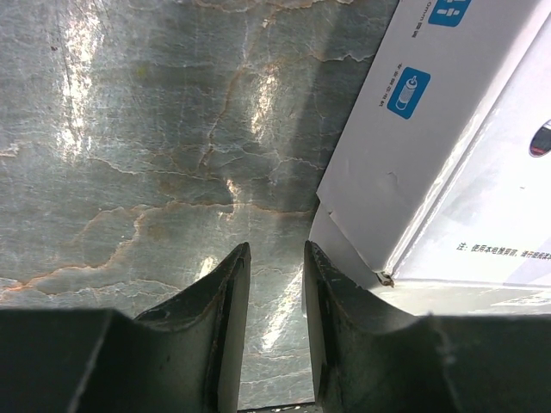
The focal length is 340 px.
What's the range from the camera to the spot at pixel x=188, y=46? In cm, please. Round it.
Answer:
12
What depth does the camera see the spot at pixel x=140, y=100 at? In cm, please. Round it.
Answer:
12
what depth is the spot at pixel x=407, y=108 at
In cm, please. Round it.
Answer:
12
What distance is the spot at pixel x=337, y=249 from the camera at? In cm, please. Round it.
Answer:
15
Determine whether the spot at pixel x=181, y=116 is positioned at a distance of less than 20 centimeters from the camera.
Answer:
Yep.
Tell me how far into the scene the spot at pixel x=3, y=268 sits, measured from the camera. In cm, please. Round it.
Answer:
14
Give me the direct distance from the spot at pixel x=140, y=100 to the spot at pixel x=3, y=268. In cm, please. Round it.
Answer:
10
